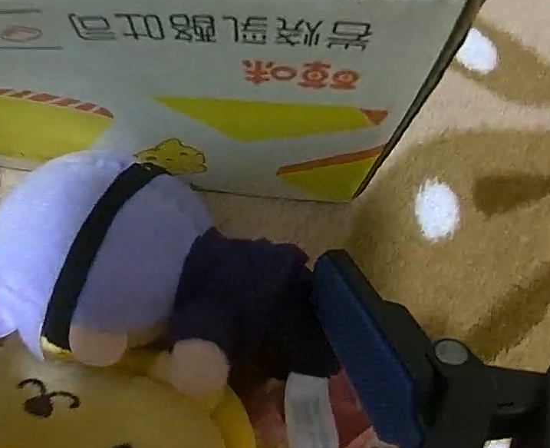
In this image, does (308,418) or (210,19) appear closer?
(210,19)

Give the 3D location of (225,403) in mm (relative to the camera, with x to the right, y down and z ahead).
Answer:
(-10, 45, 112)

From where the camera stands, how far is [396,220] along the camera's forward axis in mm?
173

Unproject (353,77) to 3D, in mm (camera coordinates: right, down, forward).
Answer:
(17, -29, 94)

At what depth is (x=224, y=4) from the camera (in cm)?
7.1

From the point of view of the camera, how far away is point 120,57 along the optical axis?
8.7 centimetres

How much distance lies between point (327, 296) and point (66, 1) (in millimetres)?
84

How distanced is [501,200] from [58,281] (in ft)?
0.531

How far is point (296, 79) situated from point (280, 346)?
61 millimetres

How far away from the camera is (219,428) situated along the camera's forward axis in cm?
10.8

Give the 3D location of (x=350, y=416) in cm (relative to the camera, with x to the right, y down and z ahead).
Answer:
(2.5, 5.6, 13.1)

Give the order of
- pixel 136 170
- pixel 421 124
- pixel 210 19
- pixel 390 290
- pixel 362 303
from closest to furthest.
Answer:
pixel 210 19, pixel 362 303, pixel 136 170, pixel 390 290, pixel 421 124

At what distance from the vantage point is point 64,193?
108 millimetres

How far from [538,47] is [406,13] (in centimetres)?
18.2

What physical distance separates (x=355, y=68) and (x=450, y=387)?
0.205ft

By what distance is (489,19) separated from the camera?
21.0 centimetres

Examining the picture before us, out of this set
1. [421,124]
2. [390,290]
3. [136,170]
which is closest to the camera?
[136,170]

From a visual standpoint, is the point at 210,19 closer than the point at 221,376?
Yes

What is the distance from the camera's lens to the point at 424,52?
0.085 m

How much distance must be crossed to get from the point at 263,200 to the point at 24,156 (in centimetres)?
8.7

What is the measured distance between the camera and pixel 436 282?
16.6 cm

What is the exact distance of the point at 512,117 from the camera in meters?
0.190

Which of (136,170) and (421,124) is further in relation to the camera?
(421,124)
